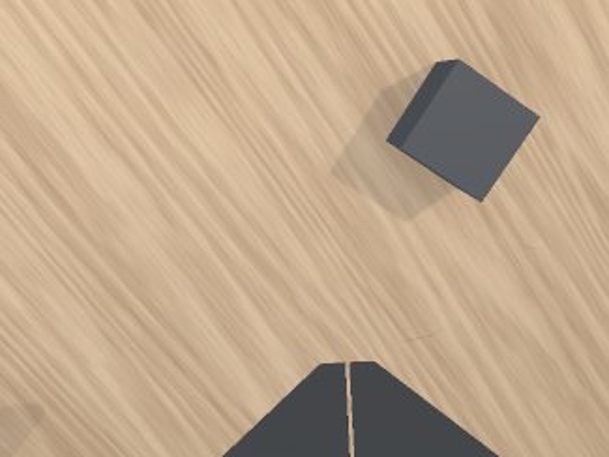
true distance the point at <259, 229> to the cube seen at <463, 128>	4.0 in
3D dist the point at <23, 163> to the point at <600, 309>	10.7 in
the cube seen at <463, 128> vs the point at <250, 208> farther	the point at <250, 208>
